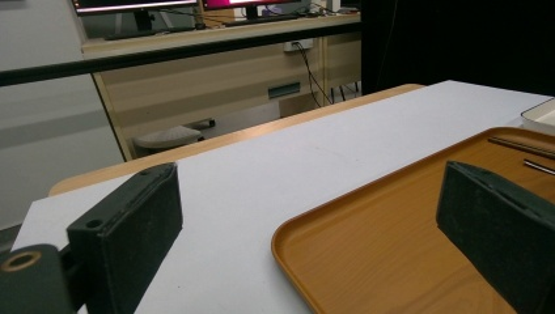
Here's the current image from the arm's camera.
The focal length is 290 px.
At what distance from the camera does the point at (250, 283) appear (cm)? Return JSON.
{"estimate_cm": 21.2}
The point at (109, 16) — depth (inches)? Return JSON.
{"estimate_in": 60.9}
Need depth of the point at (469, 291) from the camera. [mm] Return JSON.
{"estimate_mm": 187}
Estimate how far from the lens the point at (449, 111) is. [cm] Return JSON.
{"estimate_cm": 48.0}
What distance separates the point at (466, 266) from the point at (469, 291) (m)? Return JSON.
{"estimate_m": 0.022}
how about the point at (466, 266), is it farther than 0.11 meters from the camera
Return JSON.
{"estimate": true}
